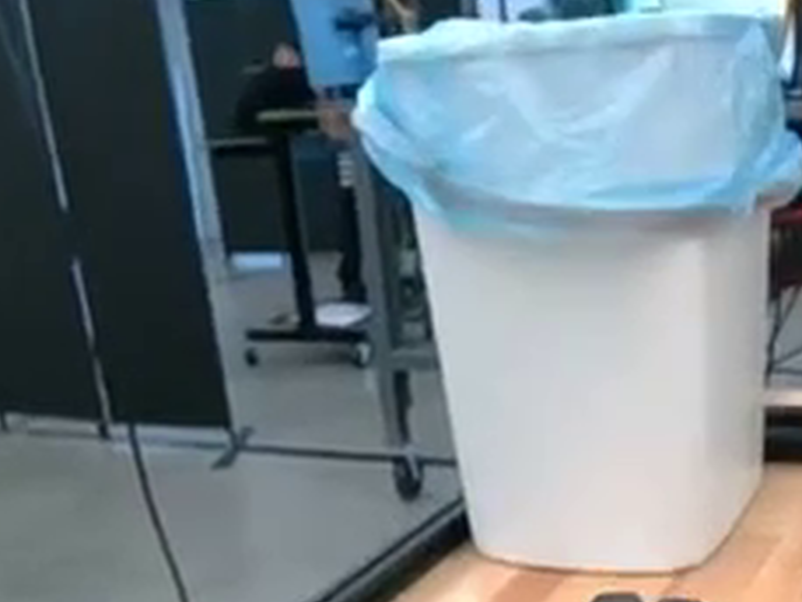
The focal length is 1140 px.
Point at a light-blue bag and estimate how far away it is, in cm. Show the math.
Position in the image: (534, 120)
Edges: (362, 134), (782, 118)
Size in pixels = √((782 − 362)² + (134 − 118)²) = 420 px
Physical size ≈ 20.6 cm
Distance = focal length × physical size / size in pixels = 1140 × 20.6 / 420 = 55.9 cm
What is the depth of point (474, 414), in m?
0.623
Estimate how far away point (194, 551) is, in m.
2.854
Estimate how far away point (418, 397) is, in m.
3.595
